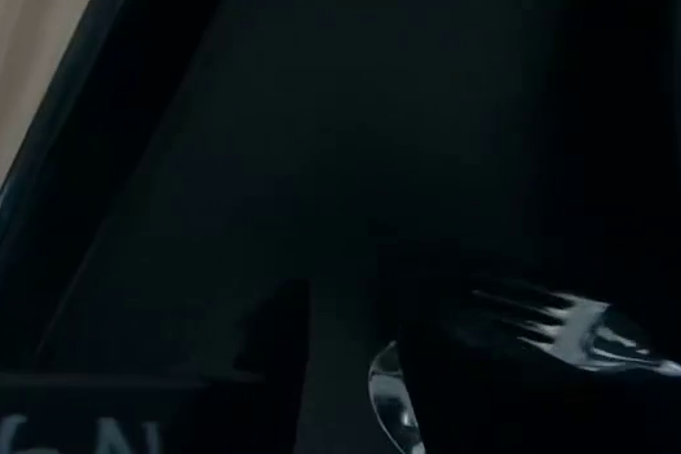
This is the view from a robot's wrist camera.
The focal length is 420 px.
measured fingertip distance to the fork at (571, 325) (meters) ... 0.06
